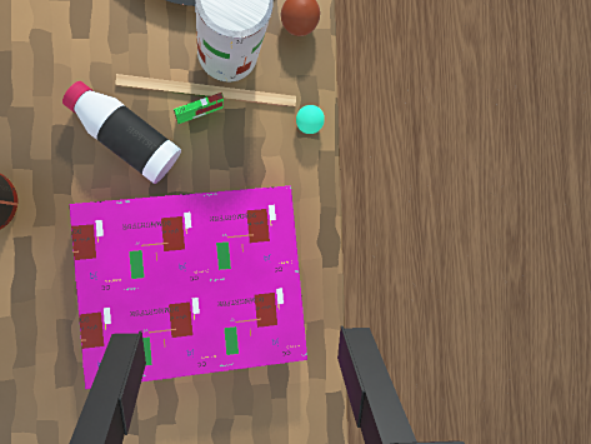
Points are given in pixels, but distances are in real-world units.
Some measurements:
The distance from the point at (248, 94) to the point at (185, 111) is 81 millimetres.
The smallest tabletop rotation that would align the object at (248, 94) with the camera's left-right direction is 5°.
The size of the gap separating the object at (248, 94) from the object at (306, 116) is 9 millimetres.
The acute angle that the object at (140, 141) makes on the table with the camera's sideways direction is 37°.
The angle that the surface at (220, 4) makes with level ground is 0°.
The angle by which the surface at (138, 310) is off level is 0°.
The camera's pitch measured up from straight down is 12°.
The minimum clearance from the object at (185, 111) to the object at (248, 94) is 5 millimetres.
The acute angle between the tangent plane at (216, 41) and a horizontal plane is 90°.
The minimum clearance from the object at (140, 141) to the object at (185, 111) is 22 millimetres.
